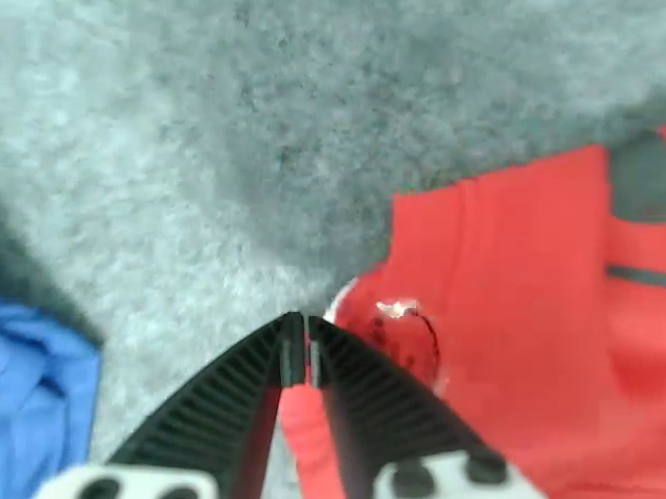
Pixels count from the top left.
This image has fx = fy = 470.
Seen from the camera, the surface at column 664, row 73 lies at a depth of 122 mm.
From the surface at column 423, row 259 to the surface at column 141, row 381 it is 108 mm.
The surface at column 569, row 150 is at a depth of 131 mm.
The range from the camera to the surface at column 591, row 248 is 130 mm.
The real-world distance between the surface at column 591, row 248 and the surface at column 545, row 136 is approximately 33 mm.
Looking at the surface at column 545, row 136 and the surface at column 226, row 419, the camera sits closer to the surface at column 226, row 419.
Of the pair the surface at column 423, row 259 and the surface at column 141, row 381, the one farther out is the surface at column 141, row 381.
